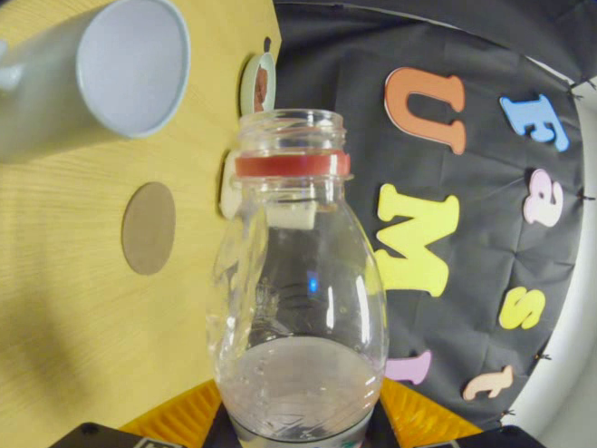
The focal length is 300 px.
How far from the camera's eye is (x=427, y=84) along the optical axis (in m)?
0.833

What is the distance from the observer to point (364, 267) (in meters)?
0.088

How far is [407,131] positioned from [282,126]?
0.879 metres

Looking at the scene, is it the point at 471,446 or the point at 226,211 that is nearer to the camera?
the point at 471,446

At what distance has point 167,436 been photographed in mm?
69

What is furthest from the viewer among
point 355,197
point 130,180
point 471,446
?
point 355,197

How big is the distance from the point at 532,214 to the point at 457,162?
0.444 m

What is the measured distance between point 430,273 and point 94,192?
36.23 inches

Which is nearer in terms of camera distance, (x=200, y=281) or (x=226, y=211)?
(x=200, y=281)

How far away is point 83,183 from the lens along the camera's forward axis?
18.5cm

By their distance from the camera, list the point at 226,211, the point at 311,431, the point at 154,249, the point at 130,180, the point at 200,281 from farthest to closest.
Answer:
the point at 226,211 → the point at 200,281 → the point at 154,249 → the point at 130,180 → the point at 311,431

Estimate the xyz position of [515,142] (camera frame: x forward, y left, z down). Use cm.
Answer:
(89.1, -82.7, -39.9)

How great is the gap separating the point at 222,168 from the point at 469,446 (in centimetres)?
52.6

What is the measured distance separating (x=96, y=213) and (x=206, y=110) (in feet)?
0.862

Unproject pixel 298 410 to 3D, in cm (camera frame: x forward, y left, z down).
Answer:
(7.5, 0.0, 6.6)

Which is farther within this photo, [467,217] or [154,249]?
[467,217]

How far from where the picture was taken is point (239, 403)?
0.081m

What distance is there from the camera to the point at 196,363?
439mm

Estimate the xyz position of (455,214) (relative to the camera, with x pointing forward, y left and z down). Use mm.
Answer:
(875, -507, -50)

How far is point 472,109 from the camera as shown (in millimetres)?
860

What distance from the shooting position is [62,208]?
0.539 feet

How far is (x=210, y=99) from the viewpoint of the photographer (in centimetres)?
39.9

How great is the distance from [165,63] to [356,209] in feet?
2.454
